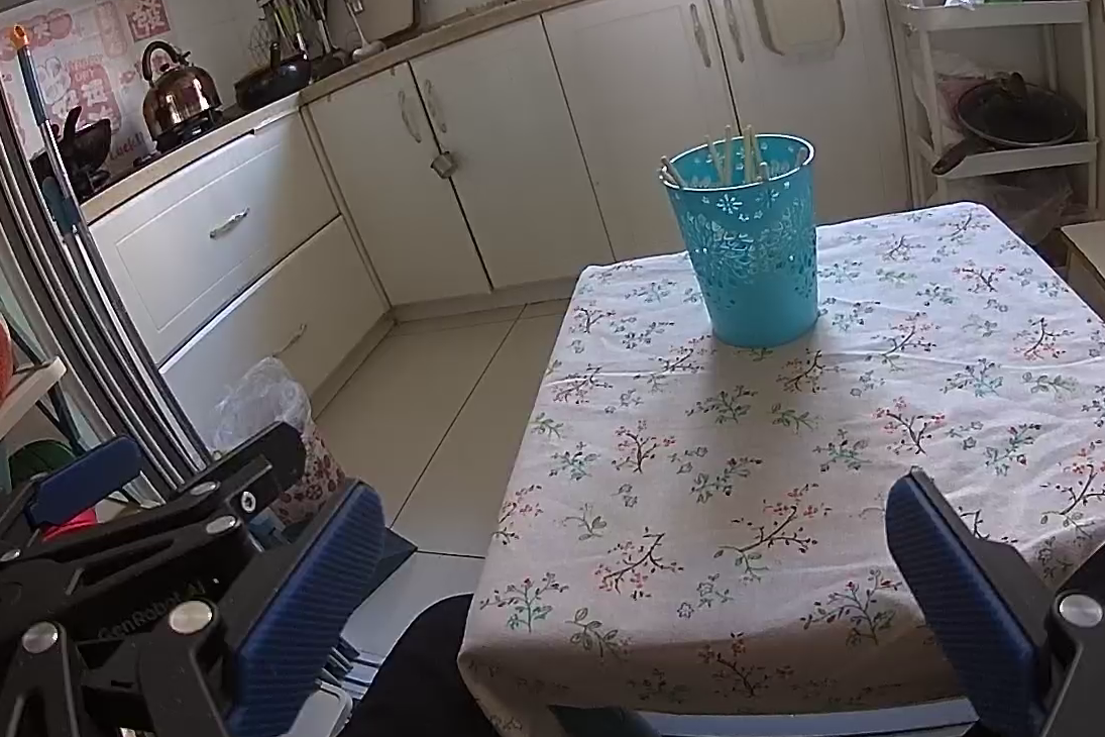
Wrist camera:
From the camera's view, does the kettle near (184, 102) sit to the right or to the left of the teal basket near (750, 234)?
left

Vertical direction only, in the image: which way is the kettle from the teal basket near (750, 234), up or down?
up

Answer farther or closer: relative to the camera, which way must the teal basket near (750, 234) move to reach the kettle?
farther

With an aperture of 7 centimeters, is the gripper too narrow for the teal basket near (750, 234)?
yes

